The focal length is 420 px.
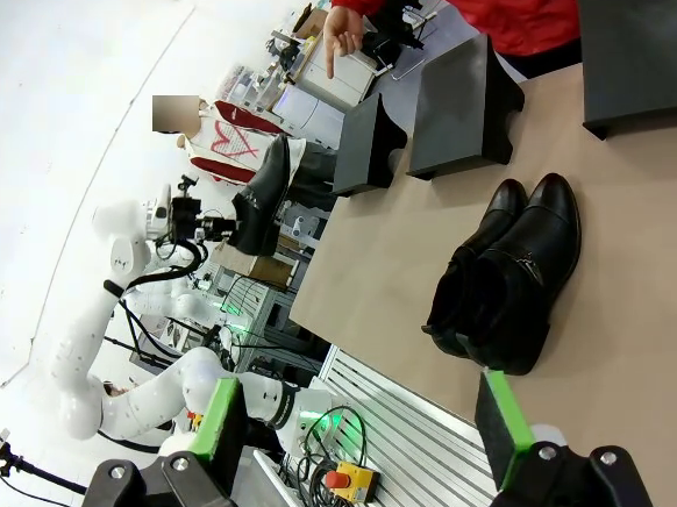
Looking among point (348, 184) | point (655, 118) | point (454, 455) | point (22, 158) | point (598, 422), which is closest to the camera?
point (598, 422)

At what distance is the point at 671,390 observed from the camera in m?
0.290

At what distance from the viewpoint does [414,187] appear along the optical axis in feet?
2.969

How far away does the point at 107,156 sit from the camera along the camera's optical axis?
4.106 metres

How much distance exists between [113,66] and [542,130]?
4.890 metres

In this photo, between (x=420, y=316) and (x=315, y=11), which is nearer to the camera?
(x=420, y=316)

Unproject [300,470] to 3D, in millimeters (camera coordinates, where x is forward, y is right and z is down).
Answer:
(1025, -104, 579)

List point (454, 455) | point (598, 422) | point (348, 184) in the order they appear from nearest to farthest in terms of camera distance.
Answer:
point (598, 422), point (454, 455), point (348, 184)

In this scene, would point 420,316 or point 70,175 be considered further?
point 70,175

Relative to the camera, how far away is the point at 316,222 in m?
2.544

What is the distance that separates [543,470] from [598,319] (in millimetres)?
394

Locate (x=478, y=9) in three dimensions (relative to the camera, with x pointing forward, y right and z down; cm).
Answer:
(71.2, 27.5, -48.8)

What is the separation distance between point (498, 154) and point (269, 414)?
792 millimetres

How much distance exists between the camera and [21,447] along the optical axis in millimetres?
2527

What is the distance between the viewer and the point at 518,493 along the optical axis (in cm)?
8.1

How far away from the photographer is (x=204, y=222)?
87.8 cm

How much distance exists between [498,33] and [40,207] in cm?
470.7

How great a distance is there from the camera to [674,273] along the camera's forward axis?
1.094ft

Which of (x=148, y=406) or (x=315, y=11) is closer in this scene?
(x=148, y=406)

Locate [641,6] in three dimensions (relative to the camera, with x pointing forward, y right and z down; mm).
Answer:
(359, 372, -313)

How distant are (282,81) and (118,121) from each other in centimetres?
191.1

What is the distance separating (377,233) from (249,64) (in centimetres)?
446.0

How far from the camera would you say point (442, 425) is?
72.0cm
